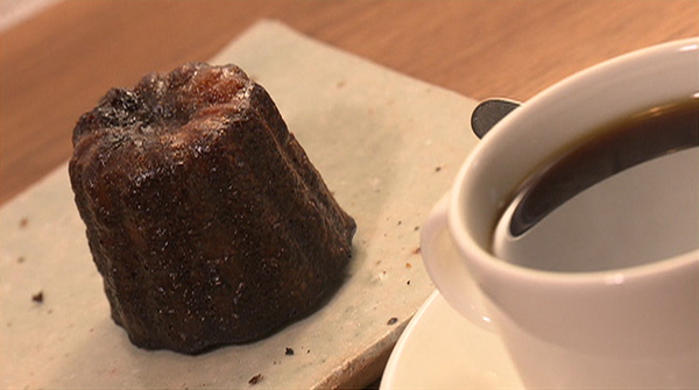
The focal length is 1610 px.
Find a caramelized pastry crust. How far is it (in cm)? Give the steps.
Position in the image: (204, 210)
Opposite edges: (120, 89), (281, 326)
Apparent size = √((281 - 120)² + (326 - 89)²) = 287 px
Actual size ≈ 6.5 cm
Depth = focal length × actual size / apparent size = 1610 × 6.5 / 287 = 36.5 cm
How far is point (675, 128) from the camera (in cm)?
26.4
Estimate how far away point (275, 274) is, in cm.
36.7
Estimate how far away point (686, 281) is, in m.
0.232
